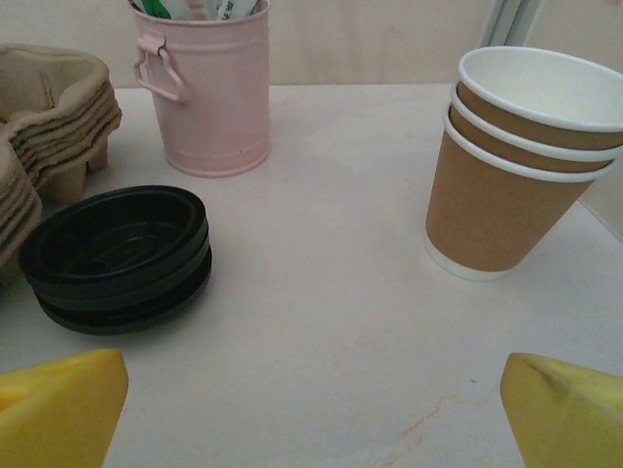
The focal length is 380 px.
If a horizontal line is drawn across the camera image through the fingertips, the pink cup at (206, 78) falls above it.
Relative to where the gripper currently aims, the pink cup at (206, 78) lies 7 centimeters to the left and 5 centimeters up.
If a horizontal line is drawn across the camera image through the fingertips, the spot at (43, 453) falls below it.
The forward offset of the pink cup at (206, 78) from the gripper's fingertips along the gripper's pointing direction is 20 centimeters.
